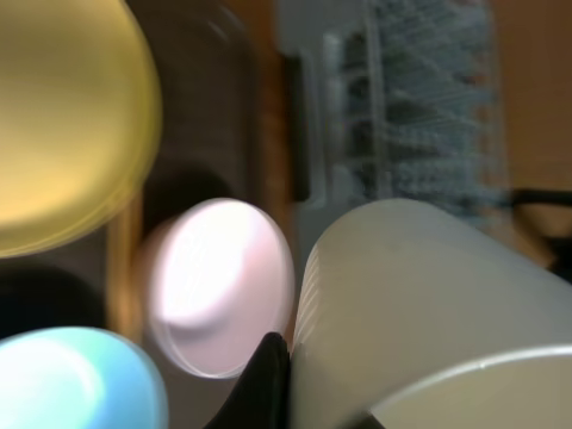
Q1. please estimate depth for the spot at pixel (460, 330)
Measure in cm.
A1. 6.2

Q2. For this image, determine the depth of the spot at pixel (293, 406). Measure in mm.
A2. 65

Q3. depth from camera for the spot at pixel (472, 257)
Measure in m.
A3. 0.084

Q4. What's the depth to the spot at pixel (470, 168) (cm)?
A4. 67.6

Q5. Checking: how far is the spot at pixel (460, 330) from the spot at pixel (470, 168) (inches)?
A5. 27.1

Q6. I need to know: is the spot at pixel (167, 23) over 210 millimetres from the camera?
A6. Yes

